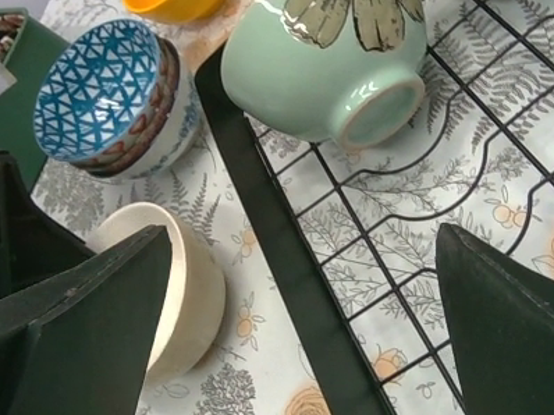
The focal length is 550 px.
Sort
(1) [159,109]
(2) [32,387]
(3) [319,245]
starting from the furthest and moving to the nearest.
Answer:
(1) [159,109], (3) [319,245], (2) [32,387]

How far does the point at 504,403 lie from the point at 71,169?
1.726 ft

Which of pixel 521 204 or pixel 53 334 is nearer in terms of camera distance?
pixel 53 334

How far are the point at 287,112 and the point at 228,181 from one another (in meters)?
0.15

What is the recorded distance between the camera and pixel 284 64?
0.817 feet

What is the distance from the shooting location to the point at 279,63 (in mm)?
250

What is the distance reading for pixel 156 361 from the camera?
0.30 meters

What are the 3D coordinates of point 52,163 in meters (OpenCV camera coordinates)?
(-0.237, -0.047, 0.587)

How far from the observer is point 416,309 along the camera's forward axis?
288mm

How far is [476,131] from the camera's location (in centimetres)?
29.6

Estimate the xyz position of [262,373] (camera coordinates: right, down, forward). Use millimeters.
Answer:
(-8, 100, 337)

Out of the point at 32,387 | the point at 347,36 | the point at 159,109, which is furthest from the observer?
the point at 159,109

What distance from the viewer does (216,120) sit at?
1.102 ft

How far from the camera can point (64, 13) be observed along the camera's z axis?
703mm

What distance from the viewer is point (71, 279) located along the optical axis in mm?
105

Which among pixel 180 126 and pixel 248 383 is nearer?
pixel 248 383

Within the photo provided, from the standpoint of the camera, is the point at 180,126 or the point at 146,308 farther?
the point at 180,126

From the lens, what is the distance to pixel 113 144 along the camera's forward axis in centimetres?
37.1

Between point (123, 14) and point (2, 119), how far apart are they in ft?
0.56

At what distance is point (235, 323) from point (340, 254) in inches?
3.43

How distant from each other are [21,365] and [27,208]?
0.28m

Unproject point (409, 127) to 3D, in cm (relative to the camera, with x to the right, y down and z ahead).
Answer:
(8.0, -4.8, 32.4)

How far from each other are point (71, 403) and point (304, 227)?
0.27 m
